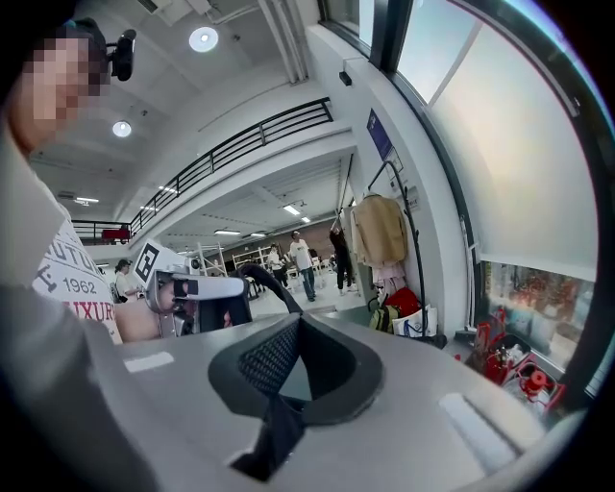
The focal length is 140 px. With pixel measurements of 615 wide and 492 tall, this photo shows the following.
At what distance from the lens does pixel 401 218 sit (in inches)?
51.93

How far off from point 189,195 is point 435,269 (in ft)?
12.857

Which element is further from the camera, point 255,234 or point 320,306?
point 255,234

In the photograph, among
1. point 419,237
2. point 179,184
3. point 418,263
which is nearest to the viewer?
point 418,263

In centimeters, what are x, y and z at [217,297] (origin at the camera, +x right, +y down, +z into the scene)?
(-11.2, 6.9, 16.1)

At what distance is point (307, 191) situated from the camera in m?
4.017

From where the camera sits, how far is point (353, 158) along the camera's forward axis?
2.322 m

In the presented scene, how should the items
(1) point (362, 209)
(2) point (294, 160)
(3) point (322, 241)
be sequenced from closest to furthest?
(1) point (362, 209) < (2) point (294, 160) < (3) point (322, 241)

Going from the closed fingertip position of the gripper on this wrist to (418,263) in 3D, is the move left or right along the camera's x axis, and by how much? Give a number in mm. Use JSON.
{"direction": "right", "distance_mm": 747}

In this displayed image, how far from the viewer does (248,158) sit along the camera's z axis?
213.9 centimetres

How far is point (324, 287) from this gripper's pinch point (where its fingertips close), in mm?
4400

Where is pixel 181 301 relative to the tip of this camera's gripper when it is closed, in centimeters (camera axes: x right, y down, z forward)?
(-17.4, 3.2, 5.6)

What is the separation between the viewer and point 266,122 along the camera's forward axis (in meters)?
2.347

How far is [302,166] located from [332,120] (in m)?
1.061

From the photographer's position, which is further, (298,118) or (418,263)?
(298,118)

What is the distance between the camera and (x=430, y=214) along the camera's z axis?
2.762 feet

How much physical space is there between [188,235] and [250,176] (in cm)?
414.6

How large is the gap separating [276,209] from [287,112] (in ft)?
9.352

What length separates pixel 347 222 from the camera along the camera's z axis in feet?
8.380

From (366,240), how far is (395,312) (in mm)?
750

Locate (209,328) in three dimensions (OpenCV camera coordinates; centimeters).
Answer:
(-15.2, 13.5, 18.5)

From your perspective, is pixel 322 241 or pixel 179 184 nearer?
pixel 179 184

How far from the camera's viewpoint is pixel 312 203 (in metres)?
5.032

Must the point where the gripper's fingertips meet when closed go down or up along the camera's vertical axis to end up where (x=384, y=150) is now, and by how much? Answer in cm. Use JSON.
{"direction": "up", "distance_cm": 93.4}

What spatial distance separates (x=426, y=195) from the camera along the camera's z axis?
83.6 centimetres

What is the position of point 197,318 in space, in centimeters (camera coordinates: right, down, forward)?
(-16.8, 11.7, 17.8)

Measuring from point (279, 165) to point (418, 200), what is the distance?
1973mm
